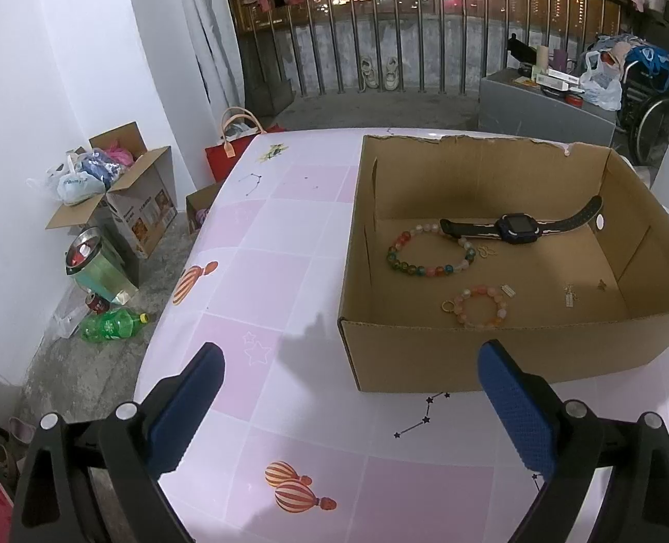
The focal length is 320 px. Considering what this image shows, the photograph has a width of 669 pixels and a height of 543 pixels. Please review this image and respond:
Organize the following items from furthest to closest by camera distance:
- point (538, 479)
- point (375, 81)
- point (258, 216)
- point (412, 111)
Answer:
point (375, 81)
point (412, 111)
point (258, 216)
point (538, 479)

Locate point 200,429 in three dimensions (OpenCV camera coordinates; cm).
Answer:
(-12.3, 14.4, 24.4)

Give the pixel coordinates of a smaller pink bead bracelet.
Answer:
(482, 306)

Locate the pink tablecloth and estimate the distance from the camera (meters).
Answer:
(273,264), 0.364 meters

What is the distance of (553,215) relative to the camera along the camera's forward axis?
1.081ft

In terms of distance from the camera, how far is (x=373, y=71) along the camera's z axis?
1892mm

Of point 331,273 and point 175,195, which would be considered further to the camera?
point 175,195

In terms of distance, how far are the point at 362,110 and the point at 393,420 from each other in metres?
1.886

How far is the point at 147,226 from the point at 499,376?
1345 millimetres

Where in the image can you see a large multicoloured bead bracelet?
(428,251)

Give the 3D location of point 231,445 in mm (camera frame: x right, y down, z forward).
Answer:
(-90, 149, 233)

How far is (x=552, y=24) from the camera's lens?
1.224m

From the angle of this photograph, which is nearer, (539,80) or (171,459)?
(171,459)

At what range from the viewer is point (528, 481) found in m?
0.171

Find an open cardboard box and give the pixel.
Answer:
(445, 357)

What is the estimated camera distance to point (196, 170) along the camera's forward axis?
1176 millimetres

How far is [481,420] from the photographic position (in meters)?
0.215

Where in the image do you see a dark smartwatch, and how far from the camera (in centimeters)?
(521,228), 31.8 centimeters

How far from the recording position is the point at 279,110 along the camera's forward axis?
6.263 ft

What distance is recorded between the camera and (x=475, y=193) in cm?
33.2

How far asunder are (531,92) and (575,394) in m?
1.100

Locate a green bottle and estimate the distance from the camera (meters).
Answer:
(113,325), 0.865 meters

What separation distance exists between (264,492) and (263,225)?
32.1 centimetres
